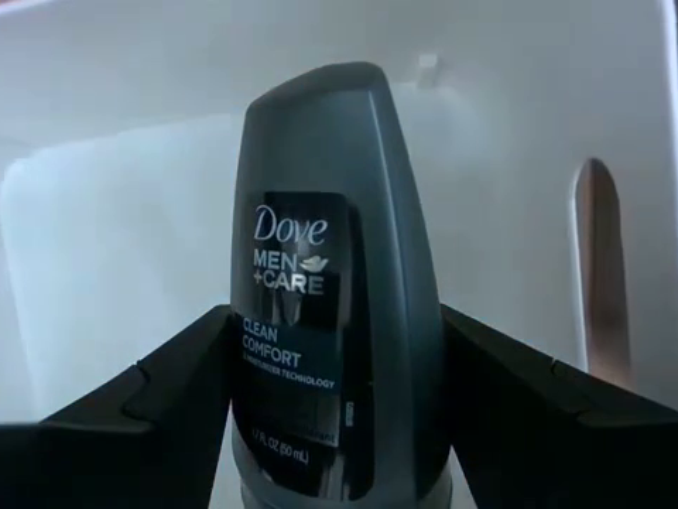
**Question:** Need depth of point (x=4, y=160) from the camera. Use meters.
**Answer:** 0.155

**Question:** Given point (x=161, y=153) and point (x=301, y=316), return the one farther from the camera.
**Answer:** point (x=161, y=153)

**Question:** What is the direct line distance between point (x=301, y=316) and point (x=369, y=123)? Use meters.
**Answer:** 0.035

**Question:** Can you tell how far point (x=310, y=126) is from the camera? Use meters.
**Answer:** 0.081

